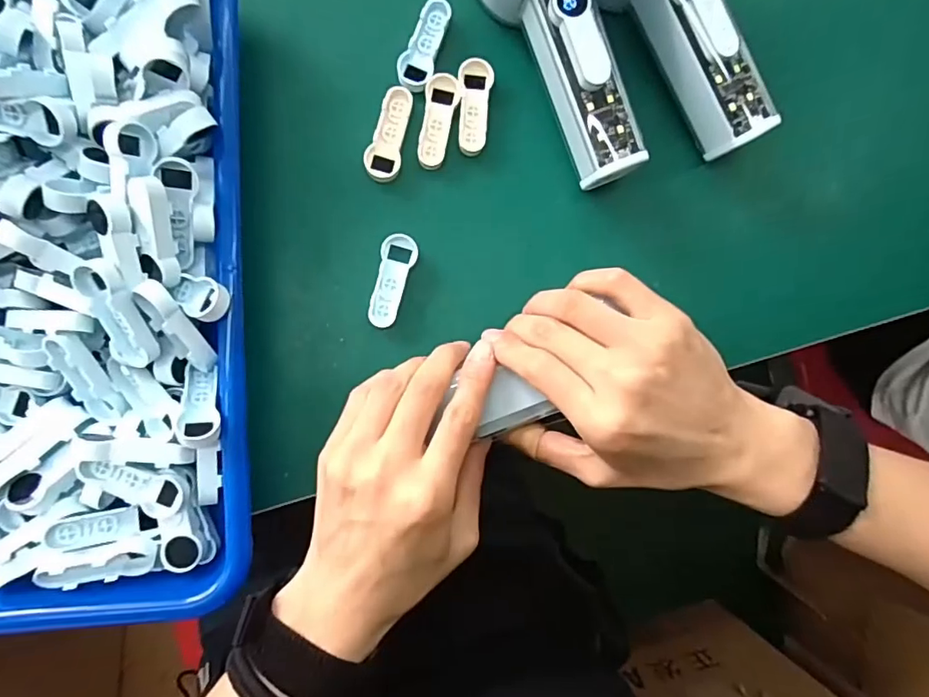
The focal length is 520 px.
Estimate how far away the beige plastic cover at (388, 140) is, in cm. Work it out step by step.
Opposite edges: (397, 85), (378, 182)
True size ≈ 5.4 cm
Apparent size = √((397 − 378)² + (182 − 85)²) = 99 px
Depth = focal length × true size / apparent size = 520 × 5.4 / 99 = 28.4 cm
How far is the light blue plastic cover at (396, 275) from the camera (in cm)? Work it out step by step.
Opposite edges: (405, 234), (373, 326)
True size ≈ 5.3 cm
Apparent size = √((405 − 373)² + (326 − 234)²) = 97 px
Depth = focal length × true size / apparent size = 520 × 5.3 / 97 = 28.4 cm
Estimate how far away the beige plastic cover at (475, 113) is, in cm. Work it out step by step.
Opposite edges: (475, 57), (475, 156)
True size ≈ 5.5 cm
Apparent size = 156 − 57 = 99 px
Depth = focal length × true size / apparent size = 520 × 5.5 / 99 = 28.9 cm
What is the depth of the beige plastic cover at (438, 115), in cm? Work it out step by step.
Opposite edges: (445, 72), (432, 170)
True size ≈ 5.4 cm
Apparent size = √((445 − 432)² + (170 − 72)²) = 99 px
Depth = focal length × true size / apparent size = 520 × 5.4 / 99 = 28.4 cm
